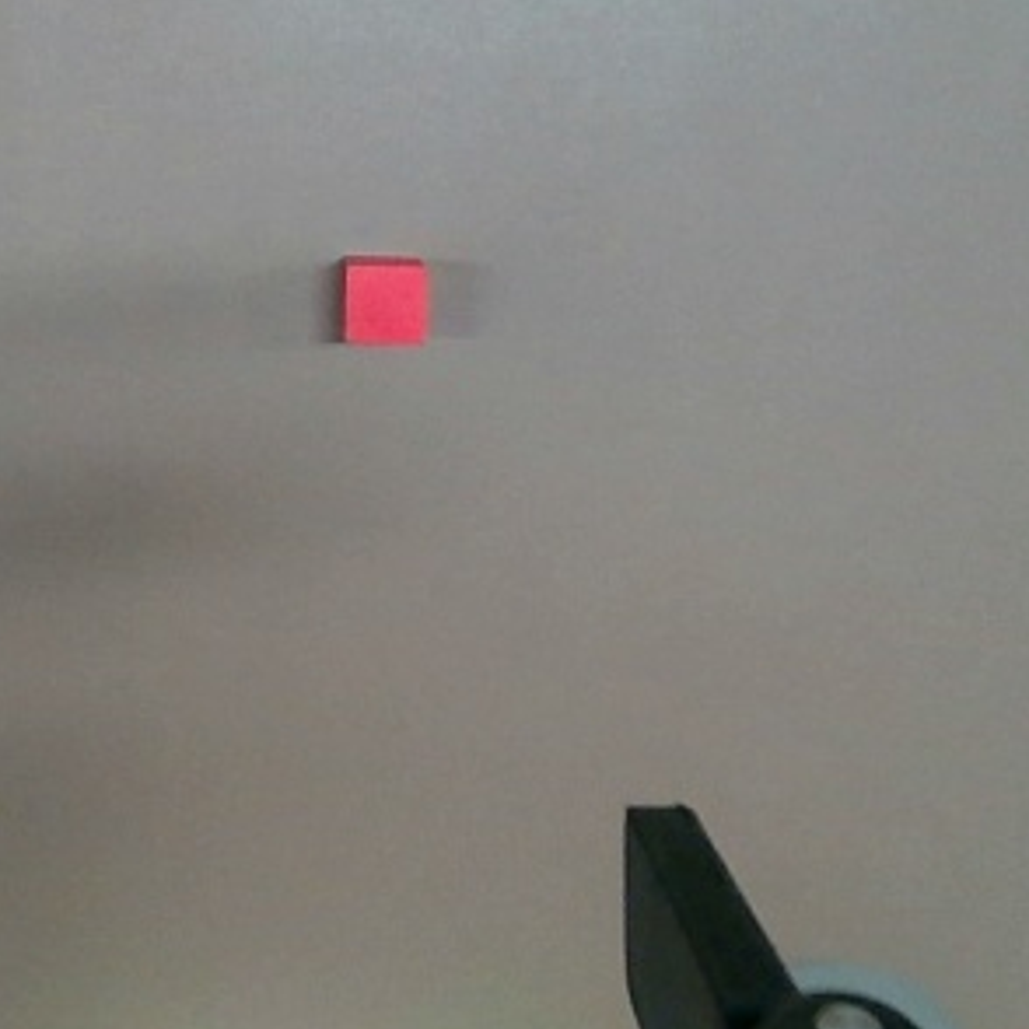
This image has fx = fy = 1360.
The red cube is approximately 39mm in width.
